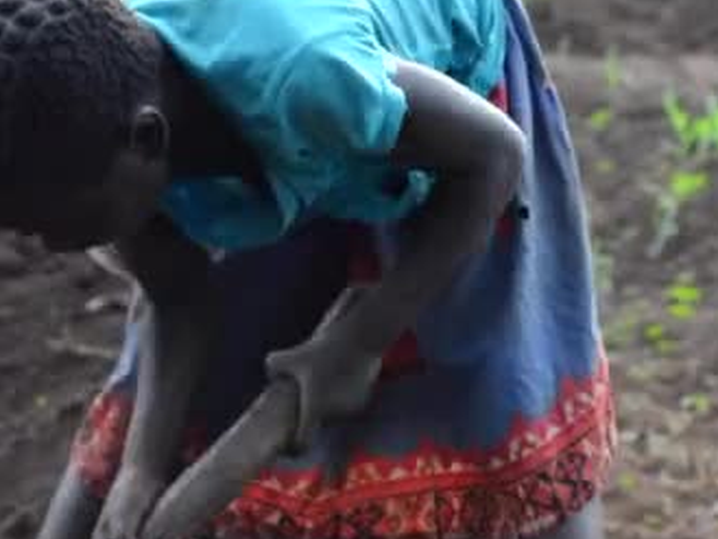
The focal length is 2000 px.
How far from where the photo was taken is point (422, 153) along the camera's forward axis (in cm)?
219

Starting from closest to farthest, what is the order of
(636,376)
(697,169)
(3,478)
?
1. (3,478)
2. (636,376)
3. (697,169)

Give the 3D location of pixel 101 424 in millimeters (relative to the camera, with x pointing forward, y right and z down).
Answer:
(2733, -349, 211)

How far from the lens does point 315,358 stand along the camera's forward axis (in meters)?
2.31

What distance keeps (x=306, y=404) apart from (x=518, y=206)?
379mm

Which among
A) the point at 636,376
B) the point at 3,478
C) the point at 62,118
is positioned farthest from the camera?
the point at 636,376

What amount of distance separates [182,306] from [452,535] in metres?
0.45

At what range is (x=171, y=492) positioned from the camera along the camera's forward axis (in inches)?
91.0

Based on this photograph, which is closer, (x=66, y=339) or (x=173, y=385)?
(x=173, y=385)

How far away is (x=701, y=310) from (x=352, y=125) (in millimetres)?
2629

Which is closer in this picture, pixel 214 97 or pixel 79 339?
pixel 214 97

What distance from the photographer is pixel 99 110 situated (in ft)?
6.45

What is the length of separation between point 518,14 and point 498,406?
52cm

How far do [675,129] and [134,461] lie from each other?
326 cm

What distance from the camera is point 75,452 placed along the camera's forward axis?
2.79m

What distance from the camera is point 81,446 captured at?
277cm

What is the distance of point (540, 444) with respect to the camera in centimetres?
247

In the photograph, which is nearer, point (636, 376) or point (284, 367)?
point (284, 367)

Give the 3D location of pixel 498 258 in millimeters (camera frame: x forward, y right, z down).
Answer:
(2483, 174, -14)

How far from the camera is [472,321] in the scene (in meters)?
2.47

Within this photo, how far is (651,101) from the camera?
577 centimetres

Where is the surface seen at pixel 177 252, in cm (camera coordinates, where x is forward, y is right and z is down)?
(246, -22, -2)

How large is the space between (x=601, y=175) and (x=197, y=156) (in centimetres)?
331
